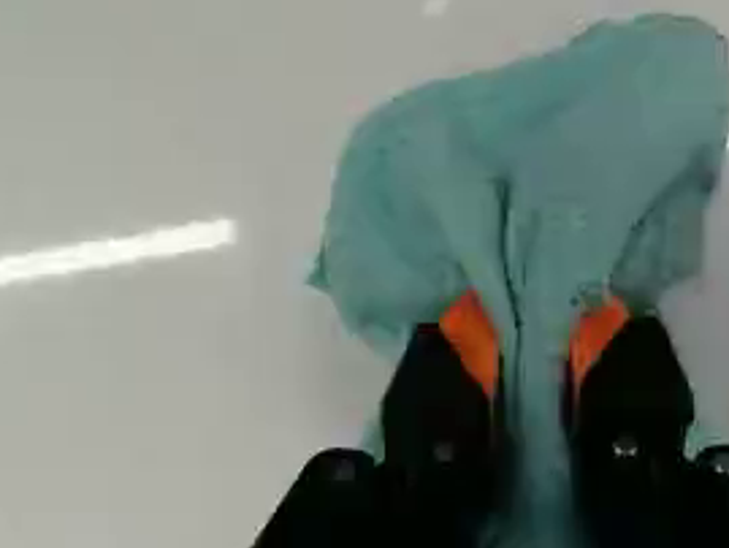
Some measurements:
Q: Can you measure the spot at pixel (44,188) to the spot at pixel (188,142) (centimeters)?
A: Roughly 7.2 cm.
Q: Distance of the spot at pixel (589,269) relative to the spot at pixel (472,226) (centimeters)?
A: Somewhere around 2.8 cm.
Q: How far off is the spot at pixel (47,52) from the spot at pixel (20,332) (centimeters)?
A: I'd say 15.0 cm.
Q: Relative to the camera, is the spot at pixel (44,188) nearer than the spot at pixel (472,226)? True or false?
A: False
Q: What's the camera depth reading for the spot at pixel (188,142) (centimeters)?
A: Somewhere near 33.5 cm.
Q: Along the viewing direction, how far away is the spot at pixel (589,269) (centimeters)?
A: 13.8 cm, roughly.
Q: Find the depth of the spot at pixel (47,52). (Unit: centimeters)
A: Its depth is about 38.0 cm.
